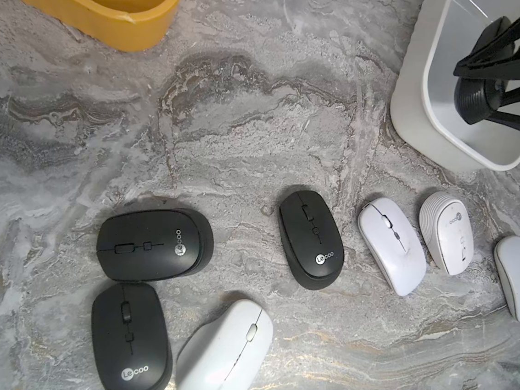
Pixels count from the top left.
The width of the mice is 5.9 centimeters.
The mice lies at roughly 30.4 centimeters from the camera.
